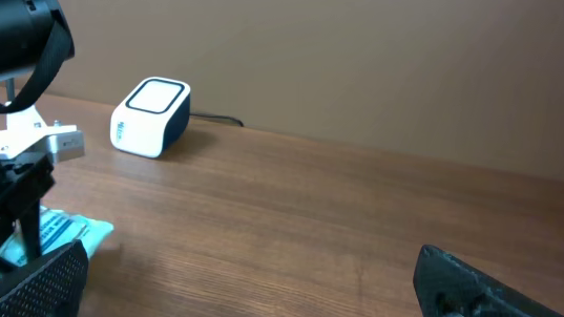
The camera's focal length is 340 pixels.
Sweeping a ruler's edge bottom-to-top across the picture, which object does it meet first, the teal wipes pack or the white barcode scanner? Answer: the teal wipes pack
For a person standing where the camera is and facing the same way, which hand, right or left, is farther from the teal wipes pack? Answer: right
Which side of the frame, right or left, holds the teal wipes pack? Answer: left
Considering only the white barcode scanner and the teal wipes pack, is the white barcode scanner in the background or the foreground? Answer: the background
